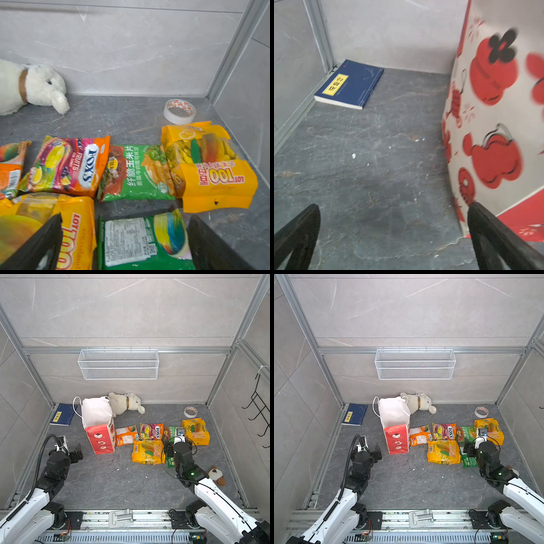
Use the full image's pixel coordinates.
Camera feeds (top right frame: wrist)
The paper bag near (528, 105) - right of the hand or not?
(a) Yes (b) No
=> a
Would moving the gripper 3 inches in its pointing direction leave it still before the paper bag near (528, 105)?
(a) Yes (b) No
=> b
